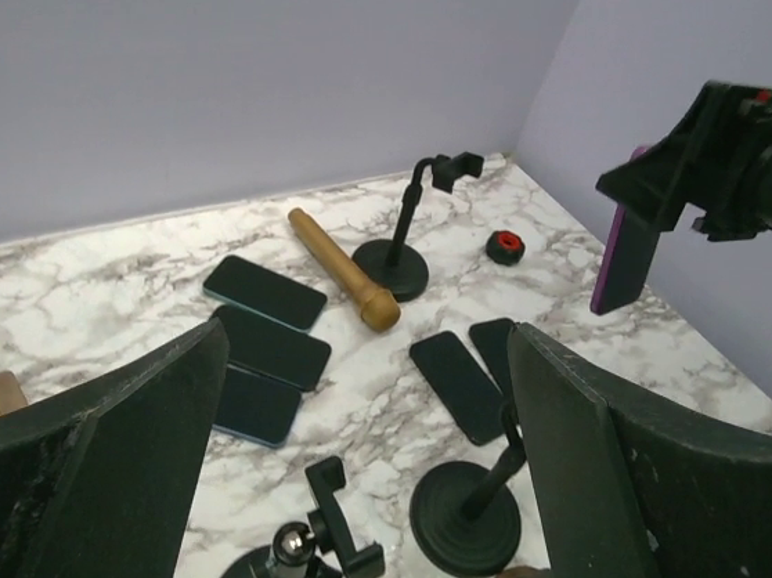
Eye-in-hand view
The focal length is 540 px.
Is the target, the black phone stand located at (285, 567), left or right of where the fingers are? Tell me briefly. The black phone stand located at (285, 567) is positioned to the gripper's left.
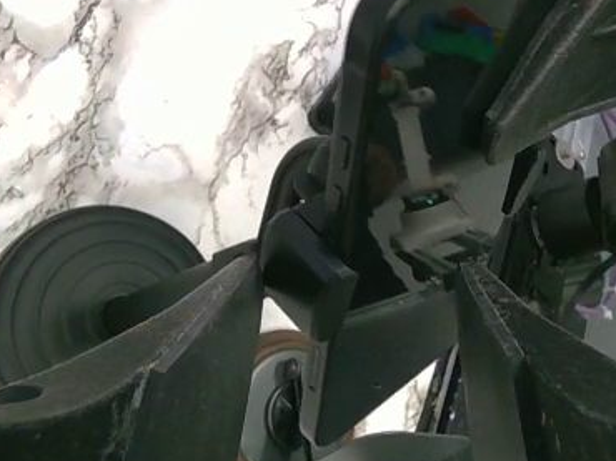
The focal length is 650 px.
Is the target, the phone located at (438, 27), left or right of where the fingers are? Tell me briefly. The phone located at (438, 27) is positioned to the gripper's right.
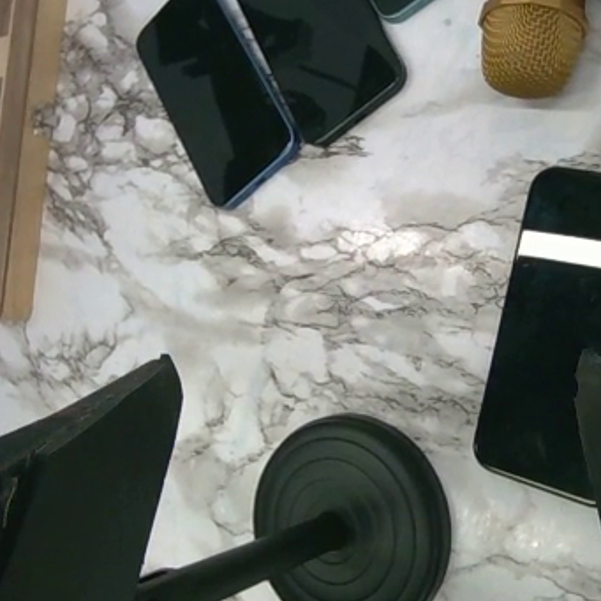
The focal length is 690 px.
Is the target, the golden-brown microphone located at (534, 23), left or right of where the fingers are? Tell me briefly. The golden-brown microphone located at (534, 23) is positioned to the gripper's right.
